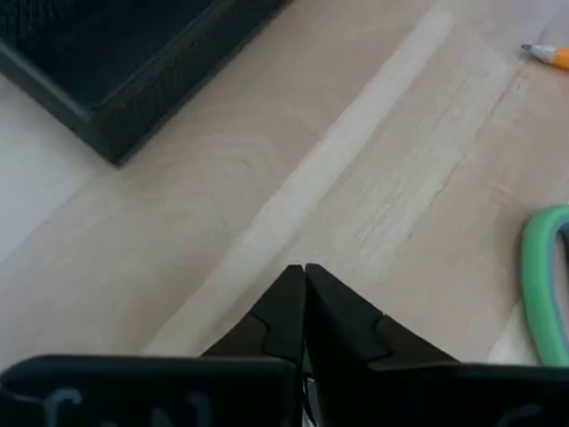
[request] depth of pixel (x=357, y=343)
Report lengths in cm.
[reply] 6
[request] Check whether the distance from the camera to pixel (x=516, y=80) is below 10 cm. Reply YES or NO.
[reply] NO
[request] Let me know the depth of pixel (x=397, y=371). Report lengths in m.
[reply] 0.05
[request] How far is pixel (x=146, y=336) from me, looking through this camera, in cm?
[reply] 11
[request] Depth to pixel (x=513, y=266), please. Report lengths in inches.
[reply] 6
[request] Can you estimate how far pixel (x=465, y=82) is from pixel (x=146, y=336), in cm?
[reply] 16
